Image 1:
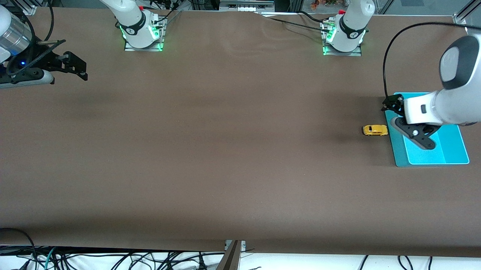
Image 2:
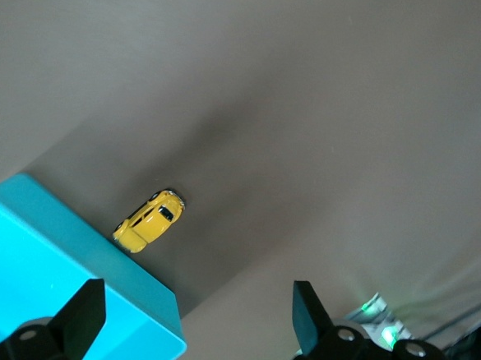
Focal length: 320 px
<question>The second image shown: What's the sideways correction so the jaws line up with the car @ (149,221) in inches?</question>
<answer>left: 3.4</answer>
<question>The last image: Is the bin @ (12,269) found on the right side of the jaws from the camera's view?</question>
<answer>Nope.</answer>
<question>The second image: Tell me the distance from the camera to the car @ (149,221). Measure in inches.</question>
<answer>17.0</answer>
